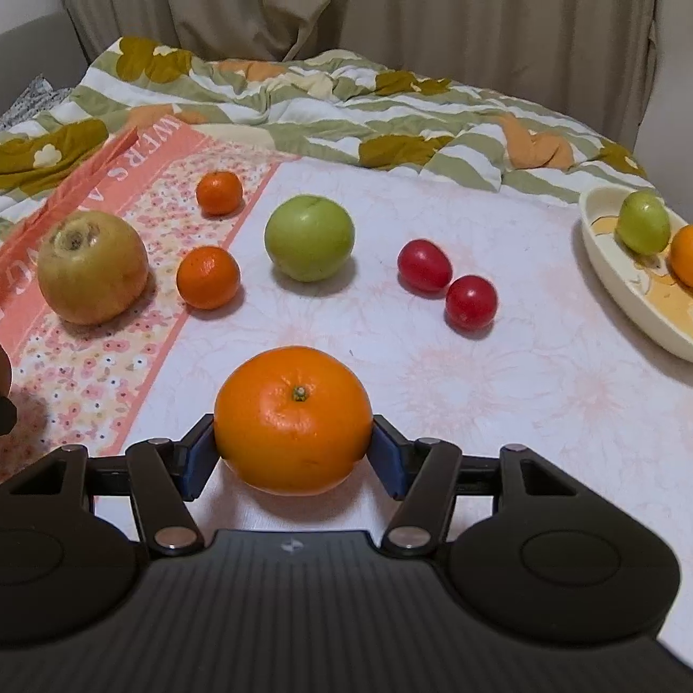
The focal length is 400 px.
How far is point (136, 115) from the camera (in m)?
0.792
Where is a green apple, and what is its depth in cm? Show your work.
Pixel: (309, 237)
Endpoints: (289, 278), (328, 198)
Span in pixels = sqrt((328 - 289)^2 + (278 - 198)^2) = 89 px
Physical span: about 5.1 cm
Distance = focal length * physical span / span in pixels = 400 * 5.1 / 89 = 22.9 cm
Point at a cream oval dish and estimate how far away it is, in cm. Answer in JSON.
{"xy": [632, 314], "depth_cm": 19.3}
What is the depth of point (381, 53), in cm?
110.6
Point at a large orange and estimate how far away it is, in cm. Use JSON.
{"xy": [292, 416], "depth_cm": 11.4}
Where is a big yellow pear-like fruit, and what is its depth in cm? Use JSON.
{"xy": [90, 271], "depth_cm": 20.1}
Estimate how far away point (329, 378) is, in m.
0.123
